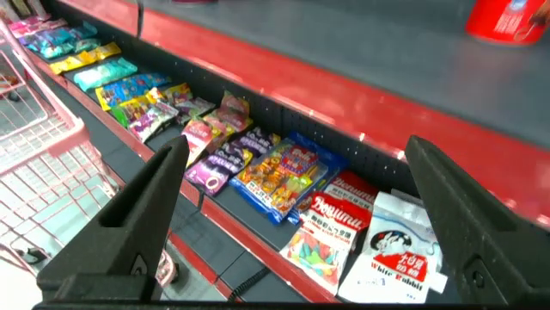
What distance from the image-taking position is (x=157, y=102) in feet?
2.998

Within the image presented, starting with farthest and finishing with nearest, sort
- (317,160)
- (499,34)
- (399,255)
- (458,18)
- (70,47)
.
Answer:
(70,47) > (317,160) > (399,255) > (458,18) > (499,34)

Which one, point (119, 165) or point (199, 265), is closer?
point (199, 265)

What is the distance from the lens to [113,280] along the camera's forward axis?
0.205ft

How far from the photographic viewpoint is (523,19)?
25.9 centimetres

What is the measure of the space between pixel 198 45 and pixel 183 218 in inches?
36.42

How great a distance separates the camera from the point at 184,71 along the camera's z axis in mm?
1027

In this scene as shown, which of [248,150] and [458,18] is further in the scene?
[248,150]

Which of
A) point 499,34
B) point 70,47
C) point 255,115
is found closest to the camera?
point 499,34

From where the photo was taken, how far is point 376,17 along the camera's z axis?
347 millimetres

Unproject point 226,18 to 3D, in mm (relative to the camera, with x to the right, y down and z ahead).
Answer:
(-58, -163, 336)

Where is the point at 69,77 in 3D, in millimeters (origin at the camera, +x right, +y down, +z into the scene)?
(-800, -302, 1091)

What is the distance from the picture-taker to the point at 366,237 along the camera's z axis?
21.71 inches

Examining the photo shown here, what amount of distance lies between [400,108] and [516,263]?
16.1 cm

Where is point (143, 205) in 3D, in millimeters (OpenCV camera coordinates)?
(-39, 15, 85)

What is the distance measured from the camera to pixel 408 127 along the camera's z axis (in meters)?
0.210

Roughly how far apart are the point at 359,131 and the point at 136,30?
354mm

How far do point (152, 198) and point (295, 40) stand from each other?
0.799 ft

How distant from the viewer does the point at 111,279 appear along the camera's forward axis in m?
0.063

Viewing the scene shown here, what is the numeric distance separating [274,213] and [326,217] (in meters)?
0.110

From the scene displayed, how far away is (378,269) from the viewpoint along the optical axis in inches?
20.15

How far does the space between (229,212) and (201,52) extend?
400 mm

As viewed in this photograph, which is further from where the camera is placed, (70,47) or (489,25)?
(70,47)
